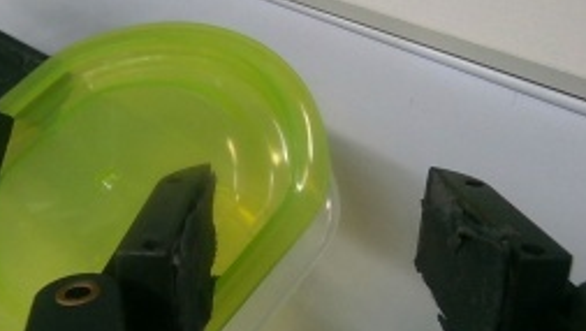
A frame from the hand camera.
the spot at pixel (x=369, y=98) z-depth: 19.9 cm
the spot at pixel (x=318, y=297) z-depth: 15.6 cm
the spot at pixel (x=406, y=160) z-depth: 18.0 cm
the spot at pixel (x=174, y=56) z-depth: 13.3 cm
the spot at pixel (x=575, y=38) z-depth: 17.8 cm
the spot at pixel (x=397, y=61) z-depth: 20.9 cm
